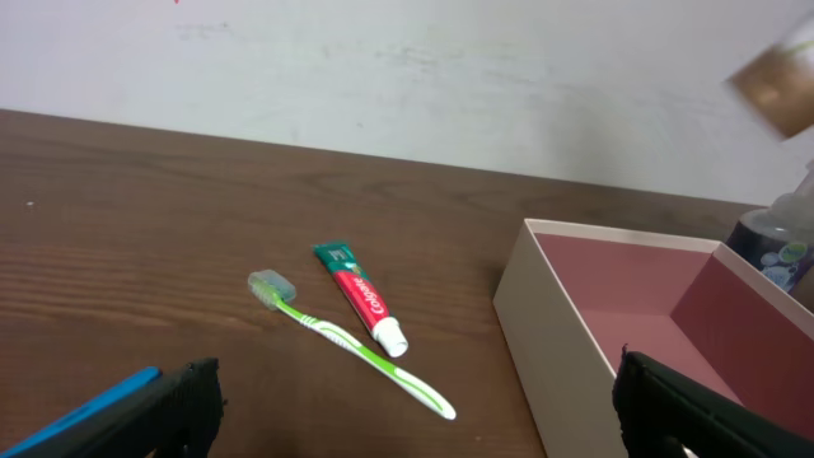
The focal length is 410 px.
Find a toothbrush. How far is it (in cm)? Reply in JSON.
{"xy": [272, 288], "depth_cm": 32.5}
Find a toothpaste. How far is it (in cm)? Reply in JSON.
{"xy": [335, 253], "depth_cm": 37.6}
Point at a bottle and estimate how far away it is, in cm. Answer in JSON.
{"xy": [772, 234], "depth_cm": 39.1}
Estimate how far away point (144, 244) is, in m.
0.359
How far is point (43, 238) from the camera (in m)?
0.344
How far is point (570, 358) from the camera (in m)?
0.242
